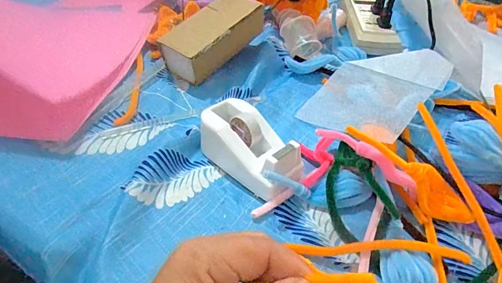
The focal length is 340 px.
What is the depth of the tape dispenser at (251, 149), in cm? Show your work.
Endpoints: (210, 106), (299, 181)
Actual span ≈ 10.9 cm
Span in pixels = √((299 - 210)² + (181 - 106)²) = 116 px
Depth = focal length × actual span / span in pixels = 340 × 10.9 / 116 = 31.9 cm
